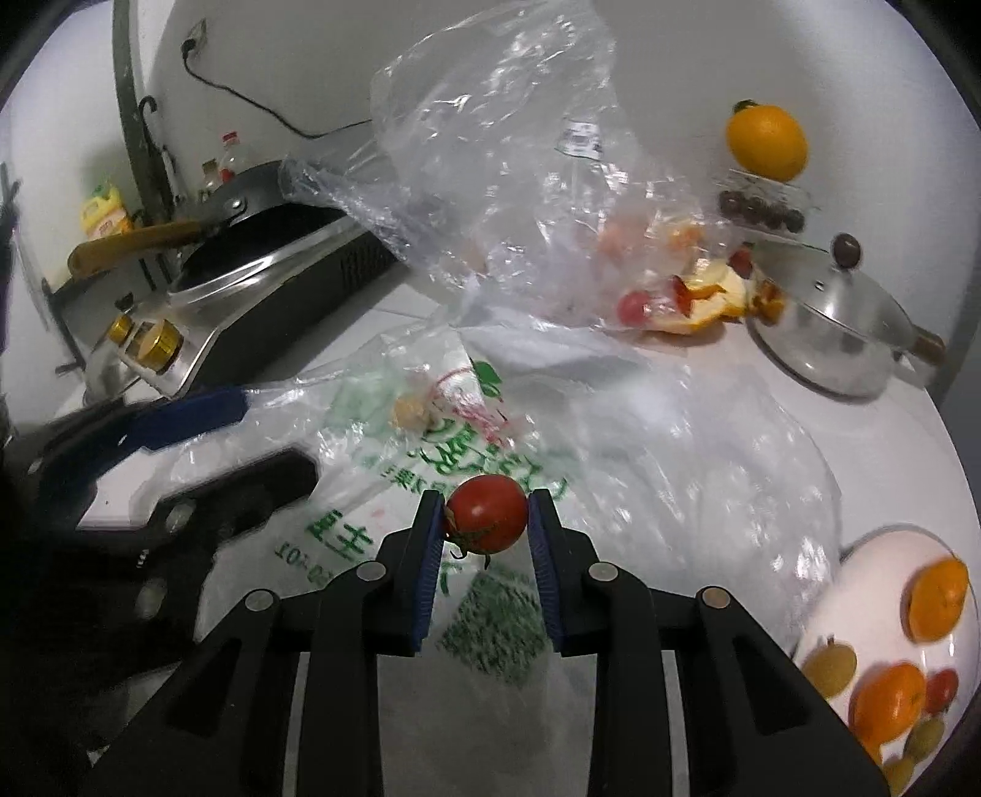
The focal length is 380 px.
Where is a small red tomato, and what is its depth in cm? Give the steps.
Position in the image: (487, 513)
Edge pixels: (485, 474), (485, 557)
Size in pixels = 557 - 474 = 83 px
Physical size ~ 2.6 cm
Depth = focal length * physical size / size in pixels = 380 * 2.6 / 83 = 11.9 cm
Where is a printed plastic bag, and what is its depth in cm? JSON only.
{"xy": [430, 477], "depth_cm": 19.9}
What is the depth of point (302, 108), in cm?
46.5
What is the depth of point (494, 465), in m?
0.197
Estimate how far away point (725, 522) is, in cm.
15.0
